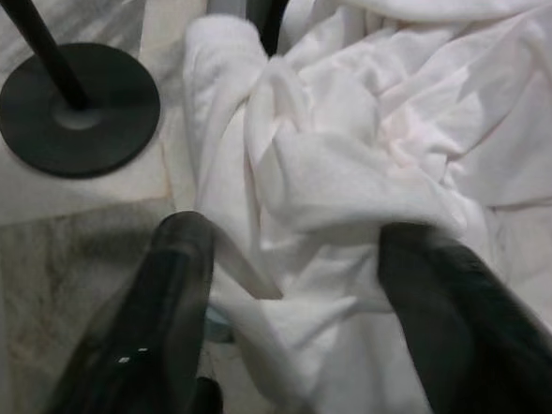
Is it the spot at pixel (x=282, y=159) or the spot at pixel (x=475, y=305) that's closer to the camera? The spot at pixel (x=475, y=305)
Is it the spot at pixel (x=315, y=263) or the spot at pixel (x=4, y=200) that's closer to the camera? The spot at pixel (x=315, y=263)
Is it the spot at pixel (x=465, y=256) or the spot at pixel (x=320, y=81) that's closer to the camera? The spot at pixel (x=465, y=256)
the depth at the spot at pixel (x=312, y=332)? 9.6 cm
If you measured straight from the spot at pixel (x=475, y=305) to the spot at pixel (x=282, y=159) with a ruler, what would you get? 5.4 cm
